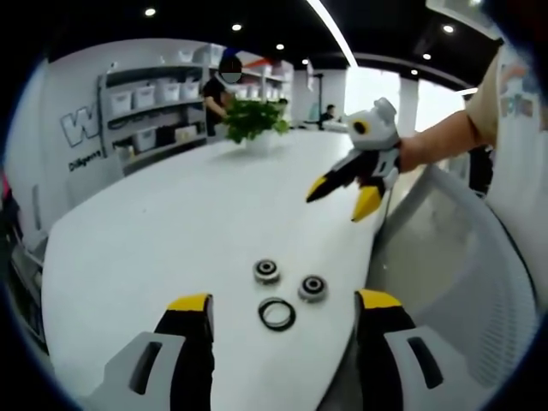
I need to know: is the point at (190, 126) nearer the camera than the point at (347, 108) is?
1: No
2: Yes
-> 2: Yes
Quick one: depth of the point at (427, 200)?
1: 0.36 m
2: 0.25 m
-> 2: 0.25 m
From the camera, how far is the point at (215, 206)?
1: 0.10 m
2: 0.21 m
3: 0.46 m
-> 3: 0.46 m
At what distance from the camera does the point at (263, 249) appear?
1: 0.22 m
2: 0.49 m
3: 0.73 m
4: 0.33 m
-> 4: 0.33 m
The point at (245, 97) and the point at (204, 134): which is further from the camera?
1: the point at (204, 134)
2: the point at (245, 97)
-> 2: the point at (245, 97)
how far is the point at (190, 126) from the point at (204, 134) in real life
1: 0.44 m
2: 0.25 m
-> 2: 0.25 m
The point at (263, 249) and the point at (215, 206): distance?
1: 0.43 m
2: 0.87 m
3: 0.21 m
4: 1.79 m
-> 3: 0.21 m
